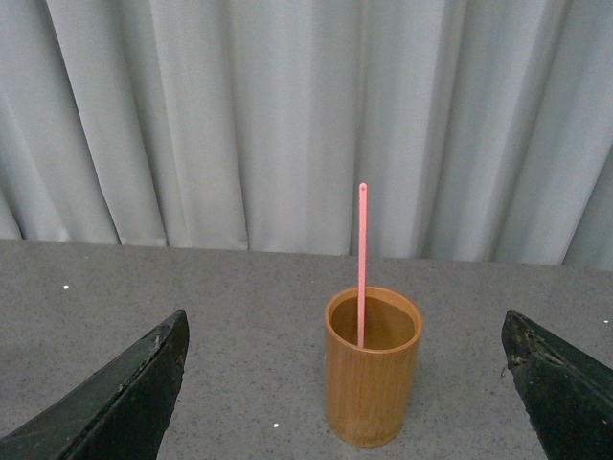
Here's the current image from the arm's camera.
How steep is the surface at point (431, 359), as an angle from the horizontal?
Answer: 0 degrees
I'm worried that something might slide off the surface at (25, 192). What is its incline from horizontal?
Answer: 88 degrees
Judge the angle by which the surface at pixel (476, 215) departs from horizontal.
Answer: 90 degrees
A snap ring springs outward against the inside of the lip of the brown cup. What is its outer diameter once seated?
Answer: 7 centimetres
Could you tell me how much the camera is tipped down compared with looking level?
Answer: 30 degrees
